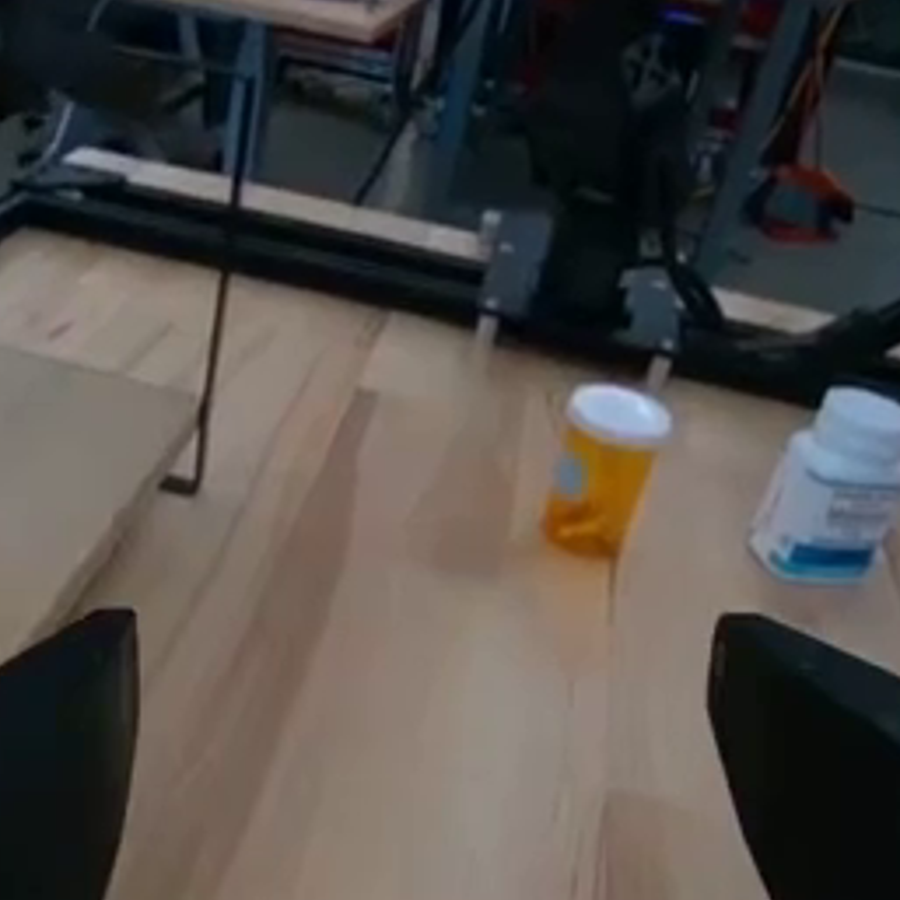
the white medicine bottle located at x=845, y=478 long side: 89 millimeters
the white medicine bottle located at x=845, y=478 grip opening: 53 millimeters
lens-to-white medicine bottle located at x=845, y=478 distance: 495 millimeters
